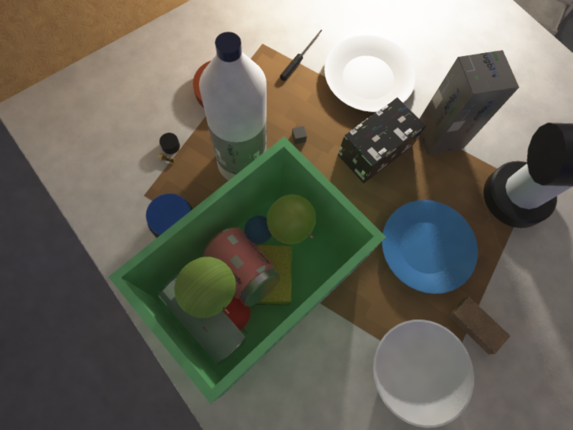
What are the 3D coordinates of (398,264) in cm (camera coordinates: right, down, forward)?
(18.7, 8.3, 73.4)

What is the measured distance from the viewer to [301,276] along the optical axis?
2.395 feet

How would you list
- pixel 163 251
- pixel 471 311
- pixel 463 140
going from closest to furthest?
pixel 163 251 < pixel 471 311 < pixel 463 140

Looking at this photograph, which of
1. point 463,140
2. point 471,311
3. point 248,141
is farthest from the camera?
point 463,140

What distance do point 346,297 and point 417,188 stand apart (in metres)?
0.239

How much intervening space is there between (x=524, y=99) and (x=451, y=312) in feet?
1.508

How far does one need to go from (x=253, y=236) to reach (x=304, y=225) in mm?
82

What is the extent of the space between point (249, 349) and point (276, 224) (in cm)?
21.9

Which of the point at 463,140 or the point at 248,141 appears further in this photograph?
the point at 463,140

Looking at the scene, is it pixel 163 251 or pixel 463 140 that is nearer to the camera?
pixel 163 251

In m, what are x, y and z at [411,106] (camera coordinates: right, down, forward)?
(0.242, -0.210, 0.851)

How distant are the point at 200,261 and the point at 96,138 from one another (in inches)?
15.49

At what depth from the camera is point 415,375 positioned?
687mm

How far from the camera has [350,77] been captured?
861mm

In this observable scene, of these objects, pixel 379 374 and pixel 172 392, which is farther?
pixel 172 392

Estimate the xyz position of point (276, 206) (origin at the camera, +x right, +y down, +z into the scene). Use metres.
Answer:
(-0.014, -0.011, 0.612)

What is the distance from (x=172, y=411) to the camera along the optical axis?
1.301 metres

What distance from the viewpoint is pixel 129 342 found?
135.8 cm

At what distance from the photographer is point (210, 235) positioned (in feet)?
2.235

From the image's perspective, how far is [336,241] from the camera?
28.47 inches

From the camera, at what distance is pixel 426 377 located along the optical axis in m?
0.686

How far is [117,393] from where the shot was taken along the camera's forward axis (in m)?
1.311

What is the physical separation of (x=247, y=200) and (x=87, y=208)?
290mm
